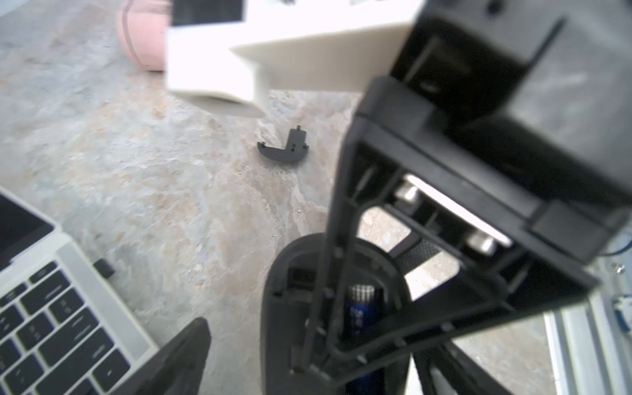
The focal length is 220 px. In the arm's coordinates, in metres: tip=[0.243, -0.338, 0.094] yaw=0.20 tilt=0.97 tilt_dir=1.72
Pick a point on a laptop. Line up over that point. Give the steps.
Laptop: pixel (75, 343)
Where the gripper would land: (304, 328)
Offset right in the image ≈ -0.153 m
Offset up in the image ≈ -0.008 m
Image right, in the arm's axes = (cos(yaw), sin(yaw)) = (cos(0.20), sin(0.20)) = (0.980, 0.199)
Image up, in the arm's axes = (-sin(yaw), cos(yaw)) = (-0.199, 0.980)
Move = offset right × image right + offset up × image up = -0.153 × (0.980, 0.199) + (-0.008) × (-0.199, 0.980) = (-0.148, -0.038) m
New position = tip + move = (0.243, -0.338) + (-0.148, -0.038) = (0.095, -0.376) m
Distance to move = √((-0.148)² + (-0.038)²) = 0.153 m
Lined up already (within 0.02 m)? 0.153 ≥ 0.02, so no
